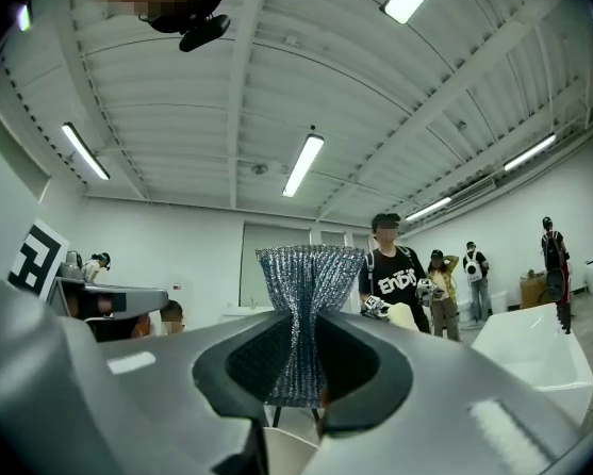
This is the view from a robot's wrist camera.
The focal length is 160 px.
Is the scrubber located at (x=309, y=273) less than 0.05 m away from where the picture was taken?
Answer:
No
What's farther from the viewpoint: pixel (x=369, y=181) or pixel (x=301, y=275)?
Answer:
Pixel (x=369, y=181)
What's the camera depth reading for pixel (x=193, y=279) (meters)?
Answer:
Around 2.59 m
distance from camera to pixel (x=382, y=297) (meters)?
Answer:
Around 1.00 m
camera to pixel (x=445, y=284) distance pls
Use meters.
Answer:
Around 1.62 m
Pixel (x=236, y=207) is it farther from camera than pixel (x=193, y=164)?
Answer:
Yes
